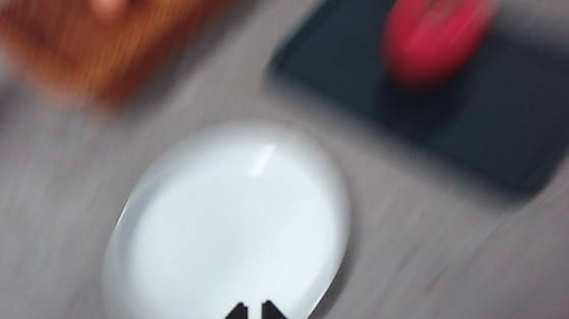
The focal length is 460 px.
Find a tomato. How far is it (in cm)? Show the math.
Location: (437, 29)
Edge pixels: (397, 0), (479, 43)
Apparent size = sqrt((479 - 397)**2 + (43 - 0)**2) = 93 px
Actual size ~ 7.5 cm
Depth = focal length * actual size / apparent size = 460 * 7.5 / 93 = 37.1 cm
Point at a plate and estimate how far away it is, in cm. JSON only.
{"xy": [224, 240], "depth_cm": 37.3}
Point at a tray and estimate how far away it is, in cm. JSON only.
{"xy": [488, 107], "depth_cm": 38.9}
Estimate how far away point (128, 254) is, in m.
0.376
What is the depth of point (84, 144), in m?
0.458
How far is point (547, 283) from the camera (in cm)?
31.5
